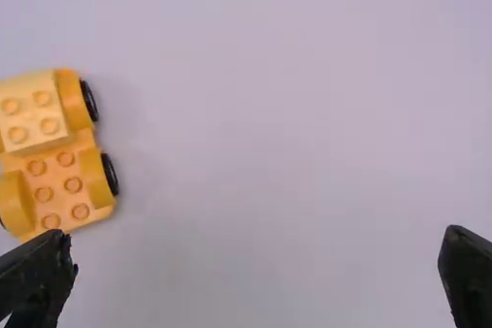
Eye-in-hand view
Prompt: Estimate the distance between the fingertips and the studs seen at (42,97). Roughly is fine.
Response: Approximately 0.17 metres.

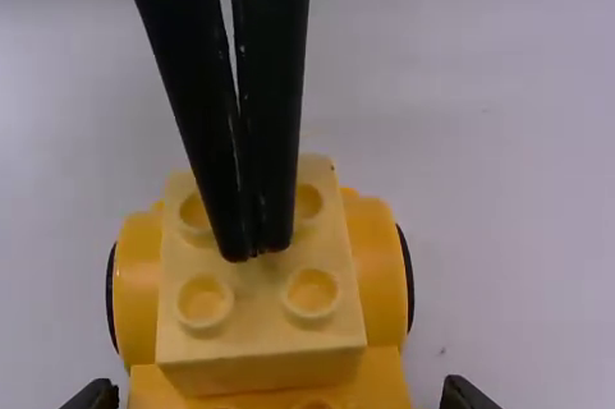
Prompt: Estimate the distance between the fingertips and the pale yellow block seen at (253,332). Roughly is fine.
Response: Approximately 0.03 metres.

